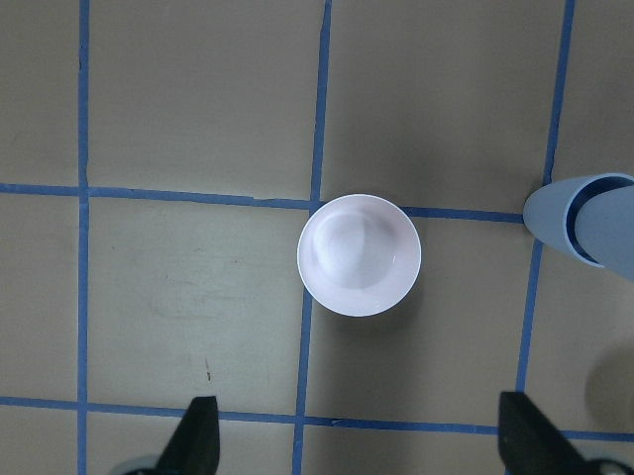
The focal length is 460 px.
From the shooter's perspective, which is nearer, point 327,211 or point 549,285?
point 327,211

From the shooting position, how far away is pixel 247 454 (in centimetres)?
51.6

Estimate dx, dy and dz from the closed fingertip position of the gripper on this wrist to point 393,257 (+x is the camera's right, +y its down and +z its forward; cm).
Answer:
(6.4, -3.6, 32.2)

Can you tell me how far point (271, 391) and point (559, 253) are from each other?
1.130 feet

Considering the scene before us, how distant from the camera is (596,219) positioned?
0.356 m

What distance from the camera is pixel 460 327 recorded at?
49.8 cm

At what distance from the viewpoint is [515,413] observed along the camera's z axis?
0.133m

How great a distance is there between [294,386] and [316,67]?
0.341 m

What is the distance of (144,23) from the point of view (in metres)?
0.458

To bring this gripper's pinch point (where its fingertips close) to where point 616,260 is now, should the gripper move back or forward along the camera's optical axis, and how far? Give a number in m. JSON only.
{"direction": "forward", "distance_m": 0.175}

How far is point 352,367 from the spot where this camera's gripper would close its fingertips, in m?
0.354

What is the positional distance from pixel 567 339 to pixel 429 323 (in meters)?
0.153

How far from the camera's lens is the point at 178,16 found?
18.01 inches

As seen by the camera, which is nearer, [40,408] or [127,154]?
[127,154]

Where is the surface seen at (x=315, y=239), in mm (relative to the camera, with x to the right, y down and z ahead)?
(-6, 4, 483)

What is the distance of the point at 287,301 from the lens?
49.4 cm

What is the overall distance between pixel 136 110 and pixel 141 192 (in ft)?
0.275

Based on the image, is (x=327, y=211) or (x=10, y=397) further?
(x=10, y=397)

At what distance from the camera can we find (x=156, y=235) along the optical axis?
485mm

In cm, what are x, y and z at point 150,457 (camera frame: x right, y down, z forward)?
(-19.3, 25.0, 51.7)

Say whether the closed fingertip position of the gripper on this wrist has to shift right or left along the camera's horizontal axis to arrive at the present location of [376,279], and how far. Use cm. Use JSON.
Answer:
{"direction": "right", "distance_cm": 4.7}

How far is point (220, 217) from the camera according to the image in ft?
1.584

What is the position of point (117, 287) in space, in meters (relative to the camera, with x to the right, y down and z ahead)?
(-0.219, 0.055, 0.492)

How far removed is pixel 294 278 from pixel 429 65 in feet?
0.852

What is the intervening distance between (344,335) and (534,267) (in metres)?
0.217
